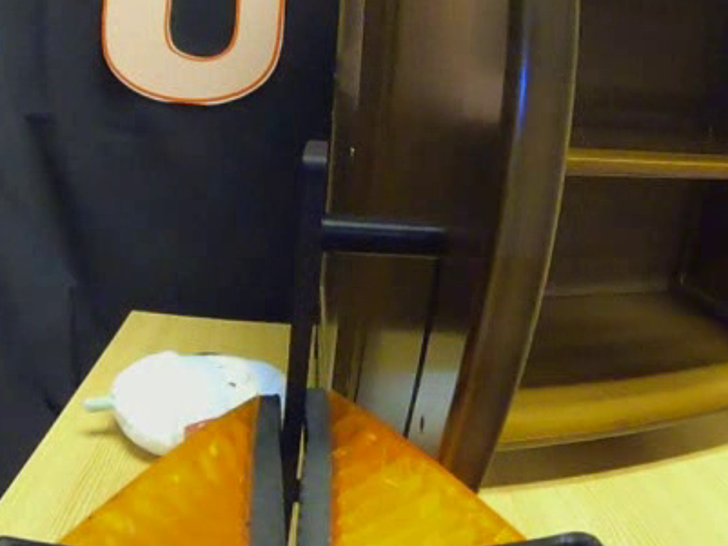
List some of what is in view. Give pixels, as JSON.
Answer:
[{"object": "thin black handle", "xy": [309, 273]}]

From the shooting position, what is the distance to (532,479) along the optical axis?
0.58 meters

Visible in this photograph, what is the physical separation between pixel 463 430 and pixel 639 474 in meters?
0.56

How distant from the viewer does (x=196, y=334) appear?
0.89 m

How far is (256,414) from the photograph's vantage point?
0.459ft

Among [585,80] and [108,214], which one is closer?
[585,80]

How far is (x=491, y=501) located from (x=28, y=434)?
874mm

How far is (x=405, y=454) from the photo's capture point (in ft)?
0.40

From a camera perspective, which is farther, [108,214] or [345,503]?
[108,214]

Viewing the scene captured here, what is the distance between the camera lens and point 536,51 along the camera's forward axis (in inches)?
4.50

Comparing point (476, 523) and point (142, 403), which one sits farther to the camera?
point (142, 403)

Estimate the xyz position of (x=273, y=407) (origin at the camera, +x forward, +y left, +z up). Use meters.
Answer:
(0.144, 0.022, -0.040)

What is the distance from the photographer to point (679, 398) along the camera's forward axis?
0.57 metres

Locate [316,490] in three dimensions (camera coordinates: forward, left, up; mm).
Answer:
(104, 7, -48)

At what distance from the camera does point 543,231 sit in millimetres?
129

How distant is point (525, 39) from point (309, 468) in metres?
0.11

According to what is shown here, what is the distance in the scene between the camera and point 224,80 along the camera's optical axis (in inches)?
31.26

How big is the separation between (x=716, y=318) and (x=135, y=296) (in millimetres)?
919
